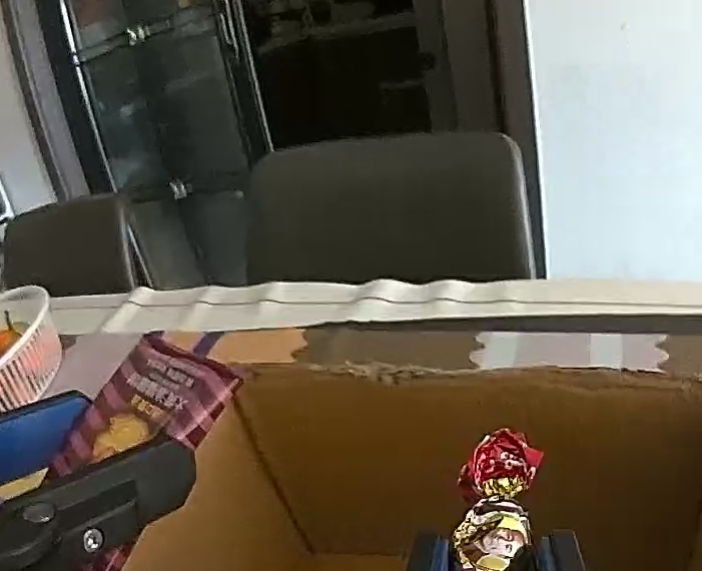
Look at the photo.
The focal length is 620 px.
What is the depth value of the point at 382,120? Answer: Roughly 3477 millimeters from the viewpoint.
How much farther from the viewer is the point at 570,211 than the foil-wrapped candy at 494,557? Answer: Around 1198 millimeters deeper.
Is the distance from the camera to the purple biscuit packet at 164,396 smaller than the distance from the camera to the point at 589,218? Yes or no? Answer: yes
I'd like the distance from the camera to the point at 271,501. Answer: Depth: 322 millimeters.
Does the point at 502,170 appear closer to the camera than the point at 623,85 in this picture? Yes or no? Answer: yes
